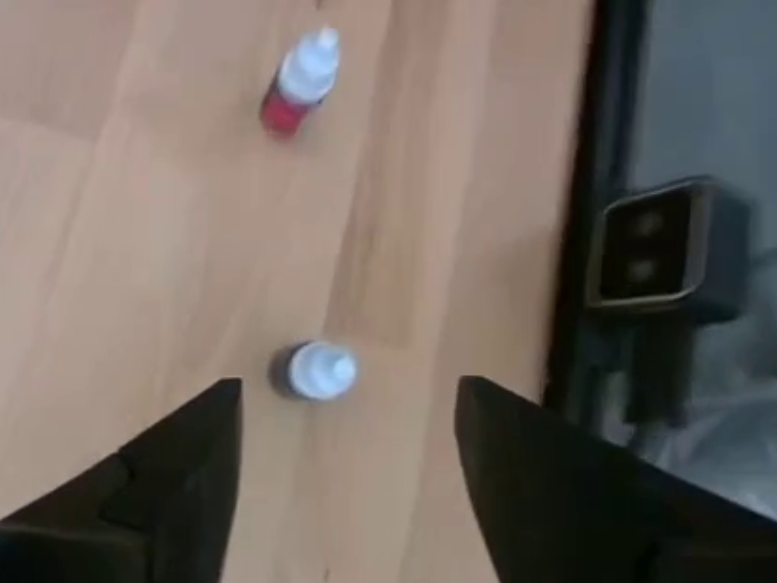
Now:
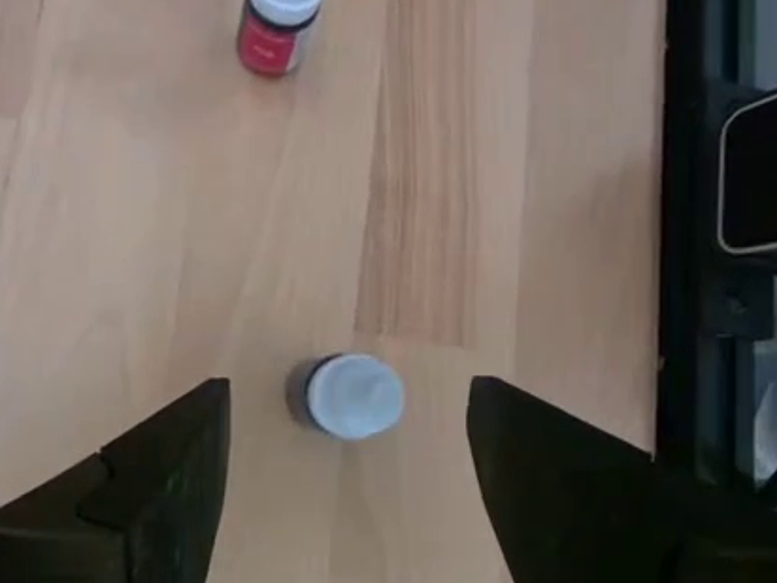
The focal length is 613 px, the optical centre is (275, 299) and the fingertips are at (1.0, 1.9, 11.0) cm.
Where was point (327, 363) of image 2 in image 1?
[303, 346]
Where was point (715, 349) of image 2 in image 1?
[583, 373]
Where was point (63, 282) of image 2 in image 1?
[115, 272]
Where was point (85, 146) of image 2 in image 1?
[140, 171]
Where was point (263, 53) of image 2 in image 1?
[278, 119]
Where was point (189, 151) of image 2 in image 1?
[215, 183]
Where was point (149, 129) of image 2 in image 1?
[188, 163]
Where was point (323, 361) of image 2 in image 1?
[300, 345]
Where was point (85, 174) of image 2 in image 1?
[138, 192]
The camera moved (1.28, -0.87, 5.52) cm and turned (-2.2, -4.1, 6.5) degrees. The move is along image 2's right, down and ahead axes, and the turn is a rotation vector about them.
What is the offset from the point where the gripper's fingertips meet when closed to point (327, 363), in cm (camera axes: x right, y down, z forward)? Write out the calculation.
In image 1: (303, 346)
Lens distortion: small
With the camera's turn undone = (303, 346) rotated by (2.2, 4.1, -6.5) degrees = (351, 317)
Parallax in y = 317 - 363 = -46 px
Pixels from centre = 317 - 299 = 18 px
Depth = (focal length * move down - pixels from centre * move ahead) / parallax = (613 * (-0.87) - 18 * 5.52) / (-46) = (-533.31 - 99.36) / (-46) = -632.67 / (-46) = 13.8 cm
Right of the camera = (x - centre x) * depth / focal length = (327 - 275) * 13.8 / 613 = 1.2 cm
Down from the camera = (y - centre y) * depth / focal length = (363 - 299) * 13.8 / 613 = 1.4 cm
Offset = (right, down, depth) - fingertips = (1.2, 1.4, 13.8) - (1.0, 1.9, 11.0) = (0.2, -0.5, 2.8) cm
Between the fingers? no
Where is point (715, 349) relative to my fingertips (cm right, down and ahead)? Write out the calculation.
In image 1: (583, 373)
Lens distortion: small
With the camera's turn undone = (583, 373) rotated by (2.2, 4.1, -6.5) degrees = (644, 313)
Parallax in x = 644 - 715 = -71 px
Pixels from centre = 644 - 275 = 369 px
Depth = (focal length * move right - pixels from centre * move ahead) / parallax = (613 * 1.28 - 369 * 5.52) / (-71) = (784.64 - 2036.88) / (-71) = -1252.24 / (-71) = 17.6 cm
Right of the camera ≈ 12.8 cm
Down from the camera ≈ 1.5 cm
Offset = (right, down, depth) - fingertips = (12.8, 1.5, 17.6) - (1.0, 1.9, 11.0) = (11.8, -0.4, 6.6) cm
Between the fingers? no
